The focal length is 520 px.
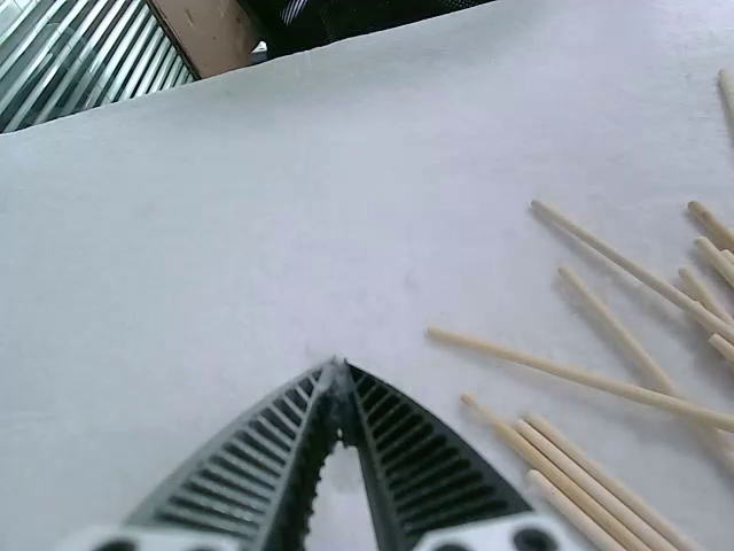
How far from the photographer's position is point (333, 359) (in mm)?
243

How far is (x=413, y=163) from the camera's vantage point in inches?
12.42

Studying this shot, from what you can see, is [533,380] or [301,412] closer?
[301,412]

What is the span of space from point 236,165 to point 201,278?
100 millimetres

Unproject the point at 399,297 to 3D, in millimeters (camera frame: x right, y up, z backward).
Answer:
(16, -11, -256)

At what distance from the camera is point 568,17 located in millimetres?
363

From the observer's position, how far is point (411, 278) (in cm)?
26.2

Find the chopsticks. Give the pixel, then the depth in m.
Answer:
(598,379), 0.204 m

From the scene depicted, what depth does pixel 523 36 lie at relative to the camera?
0.36 meters

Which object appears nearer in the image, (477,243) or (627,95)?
(477,243)

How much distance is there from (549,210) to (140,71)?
900 mm

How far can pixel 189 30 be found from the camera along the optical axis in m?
1.06

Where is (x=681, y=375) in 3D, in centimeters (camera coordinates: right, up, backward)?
(11.9, -3.8, -19.7)

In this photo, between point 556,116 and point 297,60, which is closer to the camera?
point 556,116

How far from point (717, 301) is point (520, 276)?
0.08m

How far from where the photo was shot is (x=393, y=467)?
0.311 feet

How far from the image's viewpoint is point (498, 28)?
379 mm

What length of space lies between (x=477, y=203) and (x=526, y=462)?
0.14 meters
